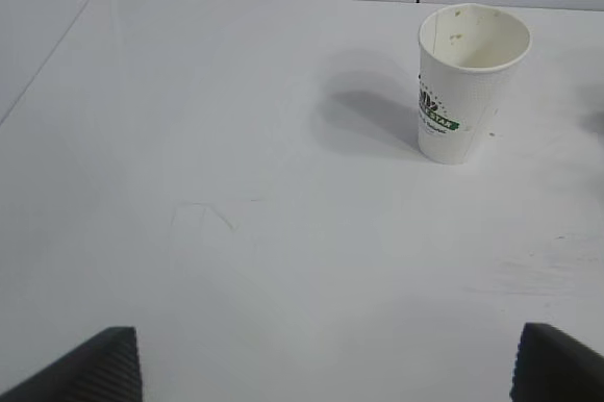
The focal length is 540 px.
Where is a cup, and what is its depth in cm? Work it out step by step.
Location: (473, 44)
Edge pixels: (420, 61), (499, 101)
Size in the image = √((499 − 420)² + (101 − 61)²) = 89 px
True size ≈ 6.8 cm
Distance from the camera = focal length × true size / size in the image = 540 × 6.8 / 89 = 41.3 cm
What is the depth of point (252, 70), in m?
0.568
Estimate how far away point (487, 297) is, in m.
0.399
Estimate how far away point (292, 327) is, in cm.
38.7
